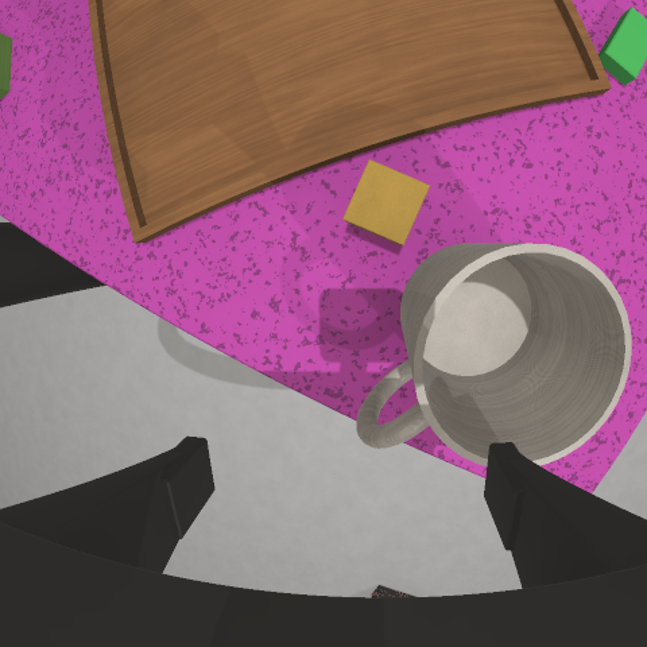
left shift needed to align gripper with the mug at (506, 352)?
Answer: No.
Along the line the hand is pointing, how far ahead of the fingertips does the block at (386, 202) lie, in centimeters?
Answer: About 10.8 cm along the axis.
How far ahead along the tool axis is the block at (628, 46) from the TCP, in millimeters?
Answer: That'd be 122 mm.
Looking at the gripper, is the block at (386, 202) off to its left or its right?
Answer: Right, as far as I can tell.
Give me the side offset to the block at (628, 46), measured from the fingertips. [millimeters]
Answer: I'd say 170 mm right.
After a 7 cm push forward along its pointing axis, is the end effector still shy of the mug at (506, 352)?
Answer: Yes.
